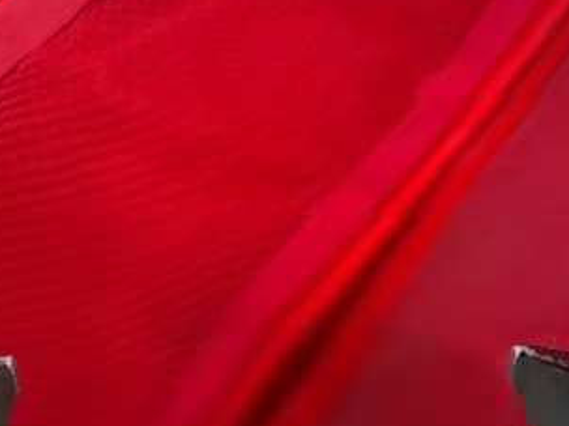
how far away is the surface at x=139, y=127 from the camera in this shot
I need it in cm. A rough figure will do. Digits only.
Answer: 16
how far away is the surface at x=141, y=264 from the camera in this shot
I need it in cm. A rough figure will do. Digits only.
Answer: 14
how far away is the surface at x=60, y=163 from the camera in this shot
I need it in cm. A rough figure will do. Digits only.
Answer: 16
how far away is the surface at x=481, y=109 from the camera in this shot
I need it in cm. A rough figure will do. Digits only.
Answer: 15
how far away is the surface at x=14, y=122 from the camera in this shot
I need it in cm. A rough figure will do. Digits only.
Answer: 17
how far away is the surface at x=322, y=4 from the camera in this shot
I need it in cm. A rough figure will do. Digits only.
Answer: 18
